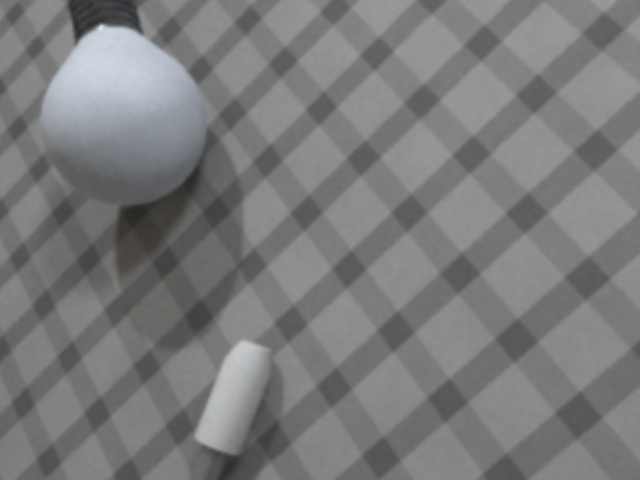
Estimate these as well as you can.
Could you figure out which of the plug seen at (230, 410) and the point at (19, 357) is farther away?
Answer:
The point at (19, 357)
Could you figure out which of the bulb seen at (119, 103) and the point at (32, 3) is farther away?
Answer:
The point at (32, 3)
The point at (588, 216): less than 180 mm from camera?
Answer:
Nope
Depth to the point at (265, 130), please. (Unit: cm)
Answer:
About 32.6 cm
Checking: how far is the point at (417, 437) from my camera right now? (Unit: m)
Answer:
About 0.270 m
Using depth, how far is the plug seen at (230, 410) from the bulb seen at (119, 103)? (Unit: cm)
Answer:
About 10.5 cm
